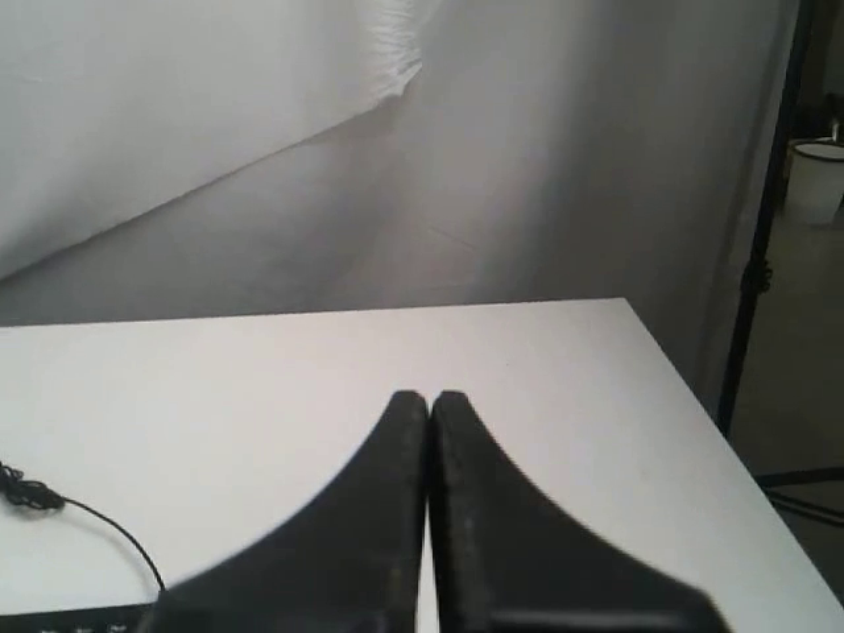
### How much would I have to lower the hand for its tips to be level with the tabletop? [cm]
Around 28.0 cm

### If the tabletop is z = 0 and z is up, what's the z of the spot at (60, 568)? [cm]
Around 0.0 cm

